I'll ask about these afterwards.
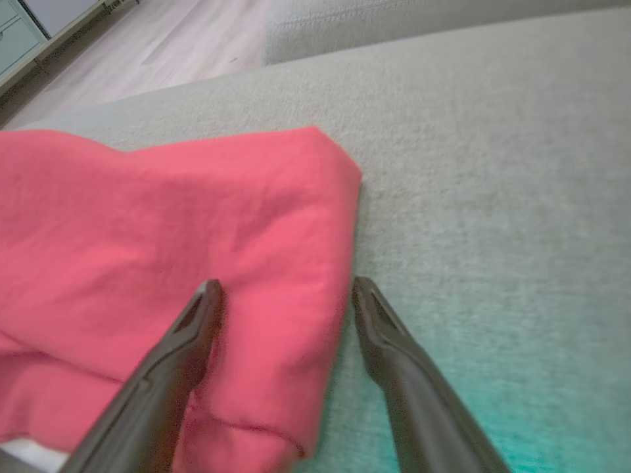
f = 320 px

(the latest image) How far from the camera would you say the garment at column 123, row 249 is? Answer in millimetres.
107
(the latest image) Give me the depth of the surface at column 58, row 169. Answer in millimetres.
118
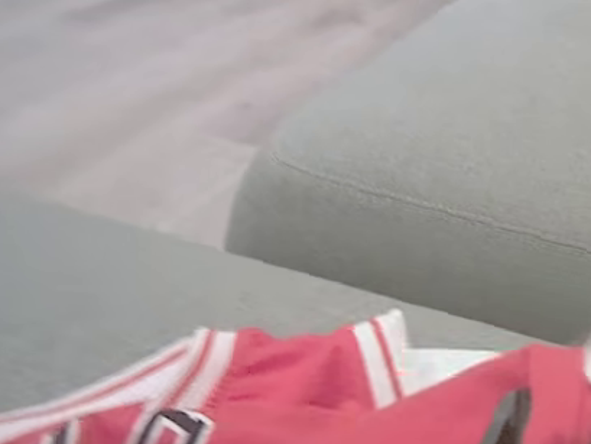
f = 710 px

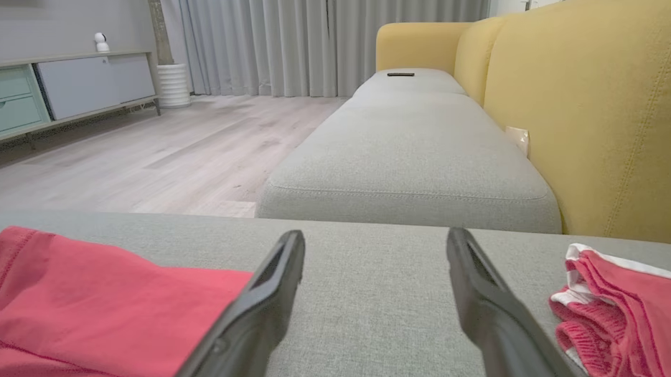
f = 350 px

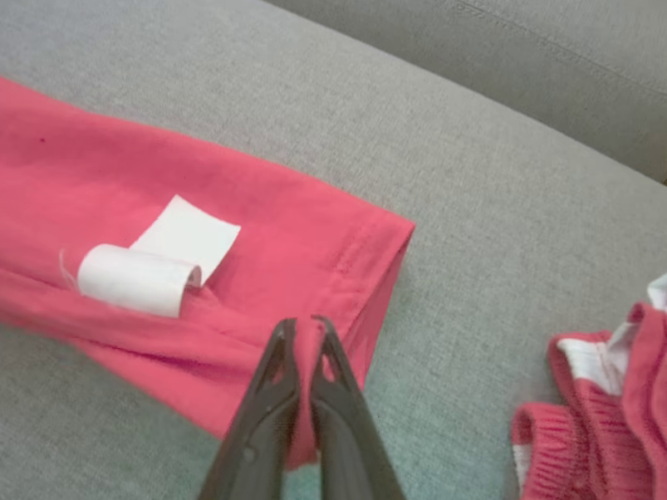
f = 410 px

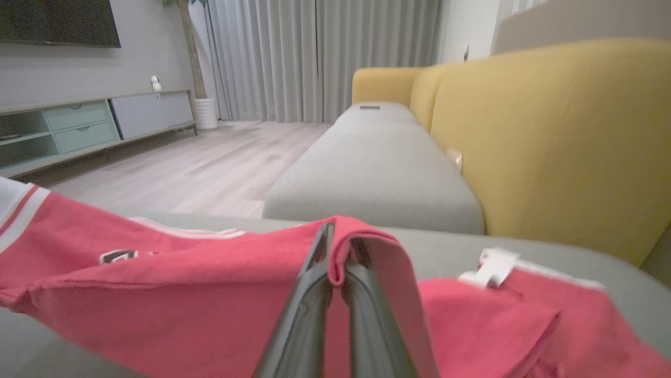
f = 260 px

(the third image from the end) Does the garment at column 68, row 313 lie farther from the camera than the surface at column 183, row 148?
no
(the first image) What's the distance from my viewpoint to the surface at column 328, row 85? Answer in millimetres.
212
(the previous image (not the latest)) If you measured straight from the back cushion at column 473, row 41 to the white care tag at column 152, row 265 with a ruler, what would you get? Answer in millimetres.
407
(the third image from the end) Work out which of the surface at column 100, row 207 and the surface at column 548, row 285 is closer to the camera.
surface at column 548, row 285
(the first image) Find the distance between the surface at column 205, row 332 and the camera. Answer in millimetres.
83
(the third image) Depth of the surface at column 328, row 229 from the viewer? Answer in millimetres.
422
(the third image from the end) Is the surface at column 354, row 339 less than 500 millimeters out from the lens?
yes
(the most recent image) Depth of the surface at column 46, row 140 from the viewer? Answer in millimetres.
1548
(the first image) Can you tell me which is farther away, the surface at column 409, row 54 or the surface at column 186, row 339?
surface at column 409, row 54
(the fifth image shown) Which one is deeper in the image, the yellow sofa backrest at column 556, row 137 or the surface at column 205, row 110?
surface at column 205, row 110
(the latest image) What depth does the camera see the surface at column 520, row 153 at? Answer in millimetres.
523
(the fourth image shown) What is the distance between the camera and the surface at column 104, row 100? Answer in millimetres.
196
